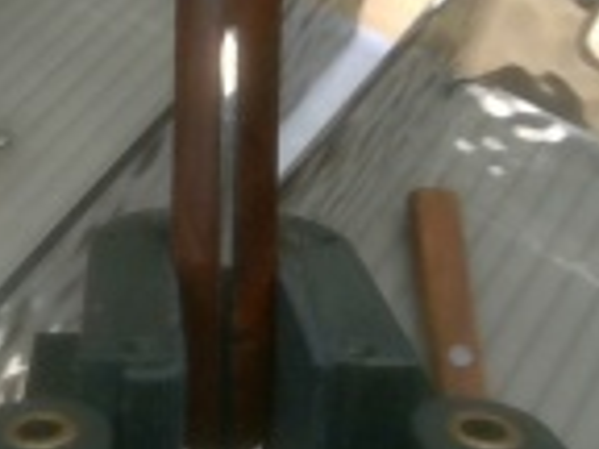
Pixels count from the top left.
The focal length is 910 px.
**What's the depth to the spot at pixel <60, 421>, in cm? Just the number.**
6.7

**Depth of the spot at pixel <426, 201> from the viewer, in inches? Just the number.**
11.8

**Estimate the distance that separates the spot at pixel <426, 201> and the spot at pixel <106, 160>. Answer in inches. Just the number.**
4.2

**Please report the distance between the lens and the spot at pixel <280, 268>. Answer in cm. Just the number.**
9.3

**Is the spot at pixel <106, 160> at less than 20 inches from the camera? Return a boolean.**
true

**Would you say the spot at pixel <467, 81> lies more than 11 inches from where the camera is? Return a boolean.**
true

